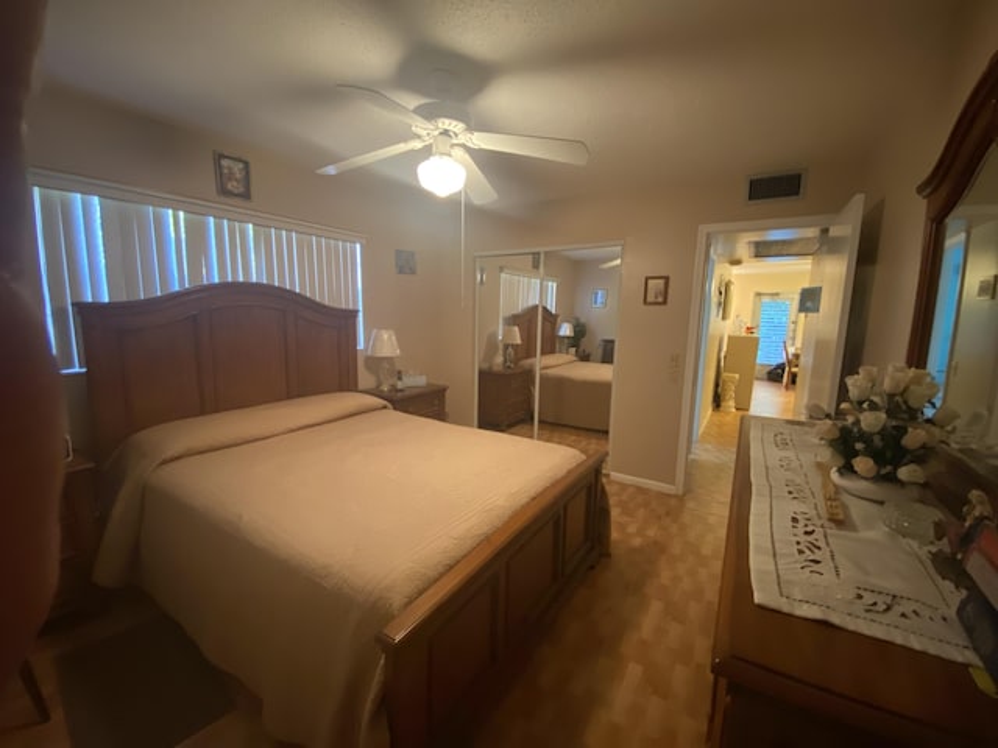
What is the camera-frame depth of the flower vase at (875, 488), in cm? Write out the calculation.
Edges: (831, 479), (919, 498)
True size parallel to the image plane: about 24.4 cm
Size in pixels = sqrt((919 - 831)^2 + (498 - 479)^2) = 90 px
Focal length: about 440 px
Distance = focal length * true size / size in pixels = 440 * 24.4 / 90 = 119.3 cm
